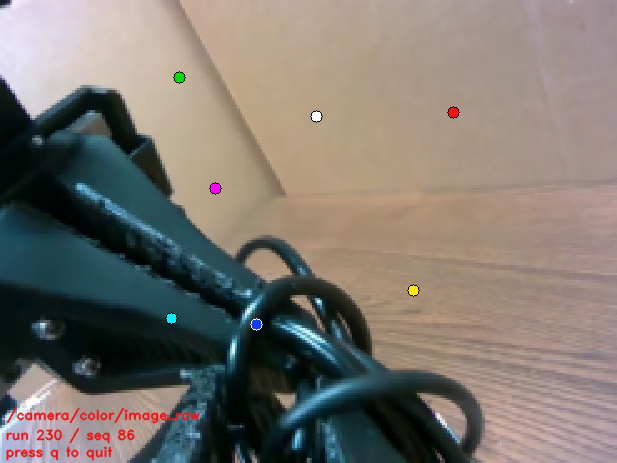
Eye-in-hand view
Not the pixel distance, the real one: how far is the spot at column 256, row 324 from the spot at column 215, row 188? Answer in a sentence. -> The vector from the spot at column 256, row 324 to the spot at column 215, row 188 has a length of 39 in.
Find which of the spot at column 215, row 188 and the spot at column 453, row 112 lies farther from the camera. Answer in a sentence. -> Between the spot at column 215, row 188 and the spot at column 453, row 112, the one lying at greater depth is the spot at column 215, row 188.
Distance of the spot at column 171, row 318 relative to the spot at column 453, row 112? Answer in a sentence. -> The spot at column 171, row 318 lies at a distance from the spot at column 453, row 112 of about 24 in.
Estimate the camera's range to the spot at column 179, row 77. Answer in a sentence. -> In this image, the depth of the spot at column 179, row 77 is roughly 38 in.
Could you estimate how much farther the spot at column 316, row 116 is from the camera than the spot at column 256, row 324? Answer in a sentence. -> The additional distance from the camera to the spot at column 316, row 116, beyond the spot at column 256, row 324, is 29 in.
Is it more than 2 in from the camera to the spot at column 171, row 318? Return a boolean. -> True
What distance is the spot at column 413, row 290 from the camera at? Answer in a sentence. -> Seen from the camera, the spot at column 413, row 290 lies at a depth of 21 in.
